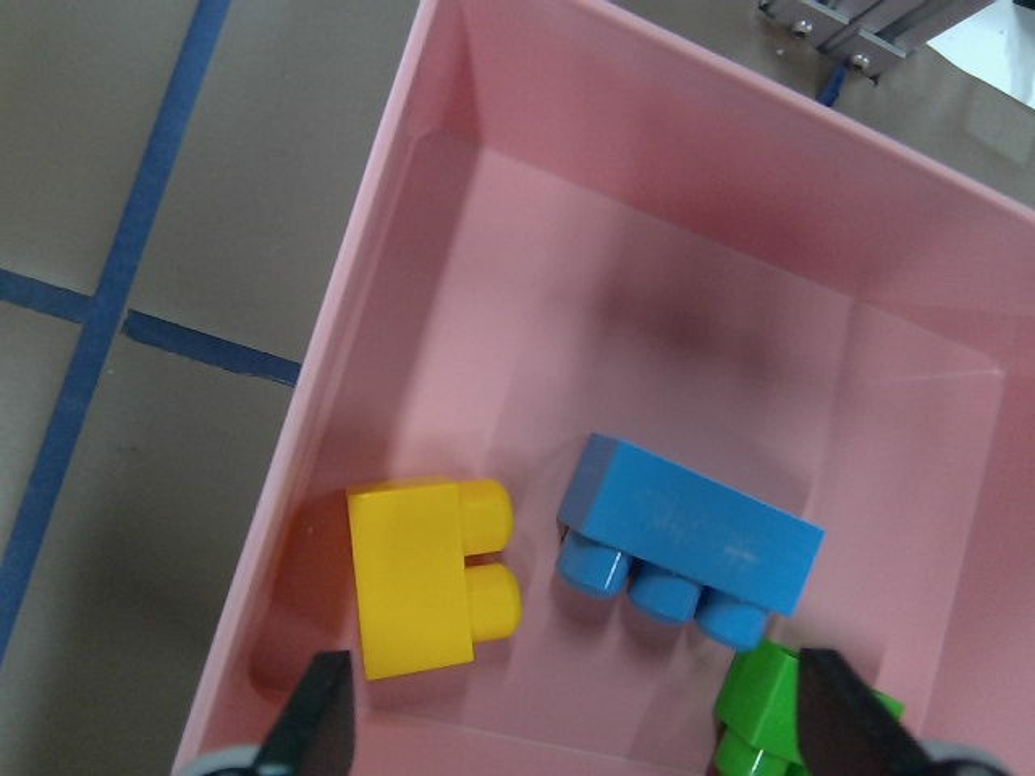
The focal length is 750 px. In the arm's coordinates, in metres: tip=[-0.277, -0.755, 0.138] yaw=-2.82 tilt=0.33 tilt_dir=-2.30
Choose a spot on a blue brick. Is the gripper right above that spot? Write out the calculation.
Blue brick: pixel (696, 542)
Where the gripper would land: (470, 567)
Offset right in the picture: about 0.085 m
Offset up in the picture: about 0.005 m
Picture right, in the arm's axes = (cos(yaw), sin(yaw)) = (cos(-2.82), sin(-2.82)) = (-0.949, -0.316)
Picture up, in the arm's axes = (-sin(yaw), cos(yaw)) = (0.316, -0.949)
Move = offset right * picture right + offset up * picture up = 0.085 * (-0.949, -0.316) + 0.005 * (0.316, -0.949) = (-0.079, -0.032) m
Target = tip + move = (-0.277, -0.755) + (-0.079, -0.032) = (-0.356, -0.787) m
Distance to move = sqrt((-0.079)^2 + (-0.032)^2) = 0.085 m
Lined up (within 0.02 m)? 0.085 >= 0.02, so no
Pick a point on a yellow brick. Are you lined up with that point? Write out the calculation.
Yellow brick: pixel (418, 584)
Where the gripper would land: (470, 567)
Offset right in the picture: about -0.020 m
Offset up in the picture: about -0.004 m
Picture right, in the arm's axes = (cos(yaw), sin(yaw)) = (cos(-2.82), sin(-2.82)) = (-0.949, -0.316)
Picture up, in the arm's axes = (-sin(yaw), cos(yaw)) = (0.316, -0.949)
Move = offset right * picture right + offset up * picture up = -0.020 * (-0.949, -0.316) + (-0.004) * (0.316, -0.949) = (0.018, 0.010) m
Target = tip + move = (-0.277, -0.755) + (0.018, 0.010) = (-0.259, -0.745) m
Distance to move = sqrt(0.018^2 + 0.010^2) = 0.021 m
Lined up (within 0.02 m)? 0.021 >= 0.02, so no
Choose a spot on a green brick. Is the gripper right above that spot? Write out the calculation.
Green brick: pixel (777, 704)
Where the gripper would land: (470, 567)
Offset right in the picture: about 0.120 m
Offset up in the picture: about -0.060 m
Picture right, in the arm's axes = (cos(yaw), sin(yaw)) = (cos(-2.82), sin(-2.82)) = (-0.949, -0.316)
Picture up, in the arm's axes = (-sin(yaw), cos(yaw)) = (0.316, -0.949)
Move = offset right * picture right + offset up * picture up = 0.120 * (-0.949, -0.316) + (-0.060) * (0.316, -0.949) = (-0.133, 0.019) m
Target = tip + move = (-0.277, -0.755) + (-0.133, 0.019) = (-0.410, -0.736) m
Distance to move = sqrt((-0.133)^2 + 0.019^2) = 0.134 m
Lined up (within 0.02 m)? 0.134 >= 0.02, so no
